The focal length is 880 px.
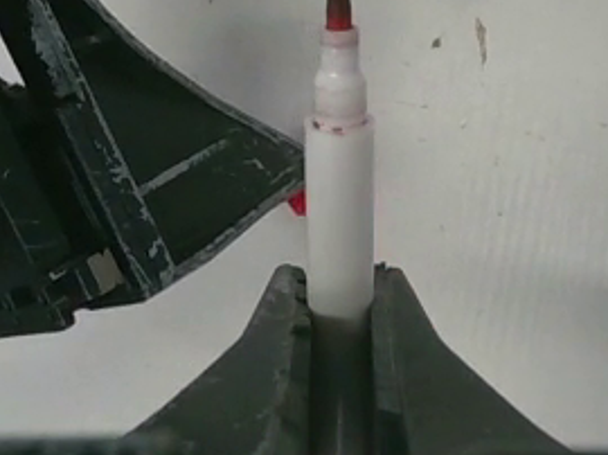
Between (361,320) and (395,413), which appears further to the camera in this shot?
(361,320)

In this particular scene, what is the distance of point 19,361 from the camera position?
413 millimetres

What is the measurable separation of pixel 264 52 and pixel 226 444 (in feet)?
0.876

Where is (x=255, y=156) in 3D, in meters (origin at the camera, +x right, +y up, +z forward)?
(-0.014, 0.021, 0.260)

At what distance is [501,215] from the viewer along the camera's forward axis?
26.4cm

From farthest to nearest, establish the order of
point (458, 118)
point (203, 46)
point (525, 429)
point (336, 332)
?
1. point (203, 46)
2. point (458, 118)
3. point (336, 332)
4. point (525, 429)

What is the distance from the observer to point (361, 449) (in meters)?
0.124

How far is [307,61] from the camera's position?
31.7 cm

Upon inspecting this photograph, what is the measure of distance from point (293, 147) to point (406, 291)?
147mm

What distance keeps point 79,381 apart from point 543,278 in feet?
0.709

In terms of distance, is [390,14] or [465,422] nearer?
[465,422]

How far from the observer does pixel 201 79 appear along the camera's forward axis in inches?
13.81

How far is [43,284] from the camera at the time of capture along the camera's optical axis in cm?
20.4

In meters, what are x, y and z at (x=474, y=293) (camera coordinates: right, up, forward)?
(0.052, -0.020, 0.267)

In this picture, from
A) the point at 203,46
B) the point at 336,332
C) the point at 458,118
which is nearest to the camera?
the point at 336,332

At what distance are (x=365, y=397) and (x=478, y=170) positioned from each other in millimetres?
159

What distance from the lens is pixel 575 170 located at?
24.9 centimetres

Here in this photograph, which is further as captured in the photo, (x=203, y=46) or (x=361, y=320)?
(x=203, y=46)

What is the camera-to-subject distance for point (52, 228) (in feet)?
0.678

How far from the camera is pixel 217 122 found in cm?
25.2

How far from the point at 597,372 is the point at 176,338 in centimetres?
16.9

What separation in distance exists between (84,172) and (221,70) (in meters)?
0.148

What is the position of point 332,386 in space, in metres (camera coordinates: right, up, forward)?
(0.004, -0.022, 0.122)
